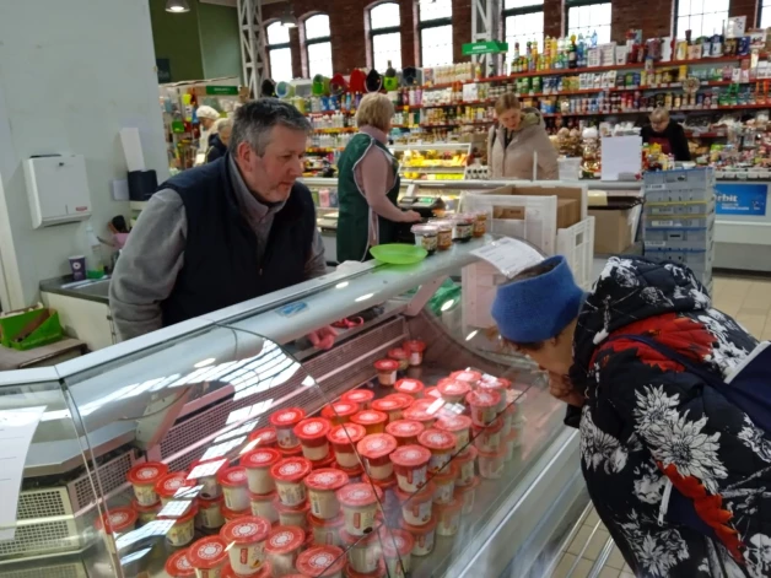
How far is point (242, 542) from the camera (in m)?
1.398
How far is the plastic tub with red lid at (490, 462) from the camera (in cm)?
204.5
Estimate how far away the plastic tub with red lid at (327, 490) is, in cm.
156.9
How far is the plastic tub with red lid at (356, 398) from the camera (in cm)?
205.3
